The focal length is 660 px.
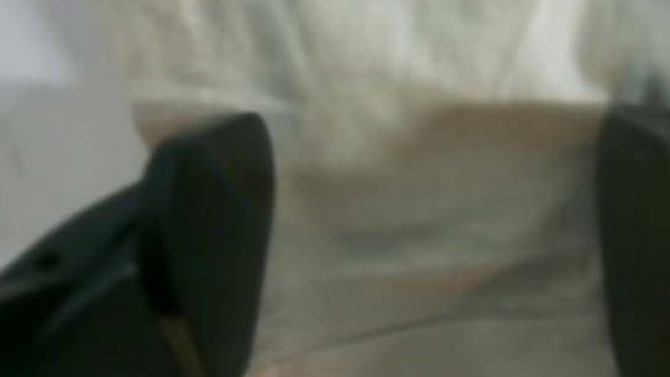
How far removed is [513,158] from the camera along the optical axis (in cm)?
11.0

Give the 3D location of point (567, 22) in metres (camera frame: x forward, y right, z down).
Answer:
(0.114, 0.042, -0.030)

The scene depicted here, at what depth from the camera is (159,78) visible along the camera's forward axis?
5.39 inches

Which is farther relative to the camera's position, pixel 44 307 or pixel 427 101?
pixel 427 101

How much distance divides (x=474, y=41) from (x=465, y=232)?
3.5cm

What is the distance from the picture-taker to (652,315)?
80mm

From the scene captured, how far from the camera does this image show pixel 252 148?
0.11 meters

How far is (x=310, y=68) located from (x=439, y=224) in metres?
0.04

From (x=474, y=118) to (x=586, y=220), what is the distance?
2.8cm

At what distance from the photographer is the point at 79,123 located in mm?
170

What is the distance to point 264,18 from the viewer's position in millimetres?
126

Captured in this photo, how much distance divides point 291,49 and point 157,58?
0.03 m

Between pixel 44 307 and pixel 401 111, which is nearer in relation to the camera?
pixel 44 307

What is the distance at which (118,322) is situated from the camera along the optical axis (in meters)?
0.08

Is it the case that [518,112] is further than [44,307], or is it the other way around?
[518,112]

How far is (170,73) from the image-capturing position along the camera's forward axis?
0.445ft

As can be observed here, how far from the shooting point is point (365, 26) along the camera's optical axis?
12.2cm

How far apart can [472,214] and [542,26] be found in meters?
0.04

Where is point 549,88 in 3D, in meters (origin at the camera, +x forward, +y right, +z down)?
(0.116, 0.039, -0.018)

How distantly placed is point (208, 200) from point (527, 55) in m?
0.06

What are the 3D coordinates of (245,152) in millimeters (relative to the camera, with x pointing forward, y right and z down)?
(104, -13, -5)
